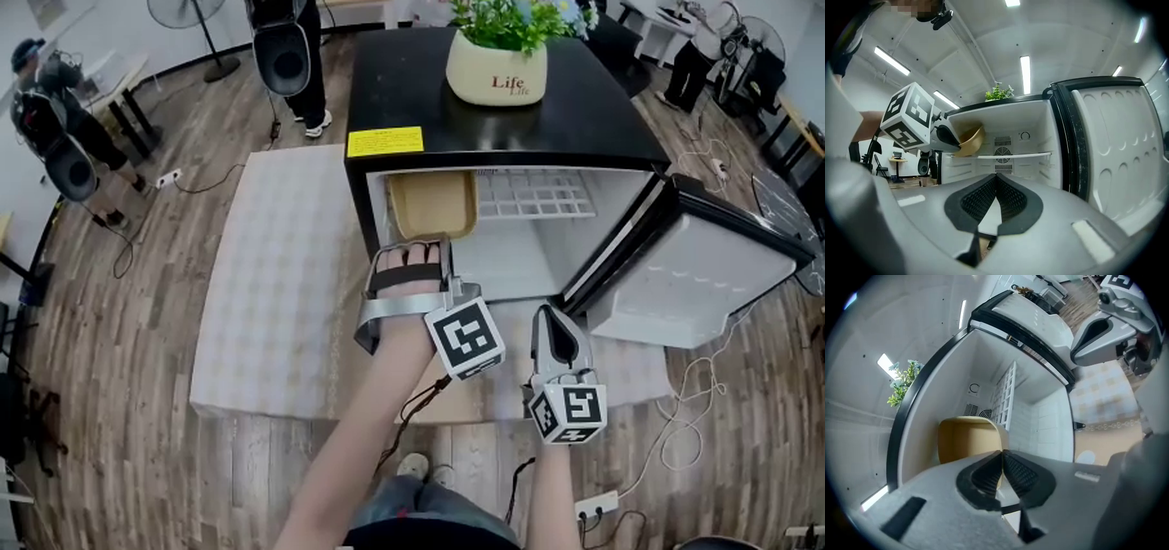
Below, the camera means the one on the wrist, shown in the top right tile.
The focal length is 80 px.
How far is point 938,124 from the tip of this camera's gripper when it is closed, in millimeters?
171

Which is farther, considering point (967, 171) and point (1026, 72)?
point (1026, 72)

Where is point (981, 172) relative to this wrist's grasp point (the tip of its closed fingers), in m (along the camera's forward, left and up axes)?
(0.308, 0.078, -0.147)

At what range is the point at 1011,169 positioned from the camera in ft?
1.244

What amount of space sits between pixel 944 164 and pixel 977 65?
8.980 ft

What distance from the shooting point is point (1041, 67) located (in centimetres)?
203.0

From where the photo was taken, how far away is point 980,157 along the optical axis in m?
0.265

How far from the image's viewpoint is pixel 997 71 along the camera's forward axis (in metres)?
2.262

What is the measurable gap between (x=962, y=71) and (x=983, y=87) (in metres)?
0.941

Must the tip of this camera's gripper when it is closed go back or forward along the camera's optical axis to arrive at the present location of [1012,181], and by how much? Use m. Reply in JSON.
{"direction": "back", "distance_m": 0.023}

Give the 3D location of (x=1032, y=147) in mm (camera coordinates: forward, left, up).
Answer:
(379, -175, -60)

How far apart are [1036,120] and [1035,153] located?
161 mm

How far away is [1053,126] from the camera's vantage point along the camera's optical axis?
7.60 inches

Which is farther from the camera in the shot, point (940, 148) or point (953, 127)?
point (953, 127)

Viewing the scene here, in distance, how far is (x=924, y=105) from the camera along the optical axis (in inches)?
4.36

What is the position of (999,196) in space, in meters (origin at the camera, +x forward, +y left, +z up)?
(0.093, -0.003, -0.081)

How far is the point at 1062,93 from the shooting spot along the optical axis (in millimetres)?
150

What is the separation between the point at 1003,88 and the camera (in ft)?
9.874

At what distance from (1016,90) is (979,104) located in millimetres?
3494

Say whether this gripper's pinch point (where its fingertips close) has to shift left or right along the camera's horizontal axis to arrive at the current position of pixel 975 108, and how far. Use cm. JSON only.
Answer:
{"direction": "left", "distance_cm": 6.9}

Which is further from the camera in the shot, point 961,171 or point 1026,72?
point 1026,72

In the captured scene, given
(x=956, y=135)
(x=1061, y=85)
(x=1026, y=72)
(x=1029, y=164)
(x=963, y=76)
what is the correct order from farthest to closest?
(x=963, y=76), (x=1026, y=72), (x=1029, y=164), (x=956, y=135), (x=1061, y=85)

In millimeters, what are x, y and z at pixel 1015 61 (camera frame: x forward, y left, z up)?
(1934, -554, 2252)

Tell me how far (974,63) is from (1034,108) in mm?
2635

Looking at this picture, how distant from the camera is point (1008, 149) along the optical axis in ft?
1.335

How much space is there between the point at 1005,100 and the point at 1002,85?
3.194 meters

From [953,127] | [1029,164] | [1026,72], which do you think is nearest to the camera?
[953,127]
